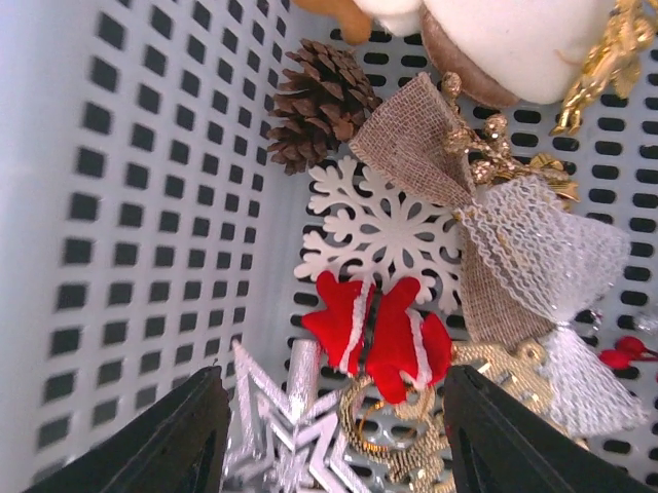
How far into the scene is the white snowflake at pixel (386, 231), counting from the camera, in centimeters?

16.1cm

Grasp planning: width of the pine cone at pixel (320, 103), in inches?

1.6in

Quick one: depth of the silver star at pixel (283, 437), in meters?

0.142m

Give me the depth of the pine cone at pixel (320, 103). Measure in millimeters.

138mm

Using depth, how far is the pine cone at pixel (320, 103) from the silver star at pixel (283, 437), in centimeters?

11.8cm

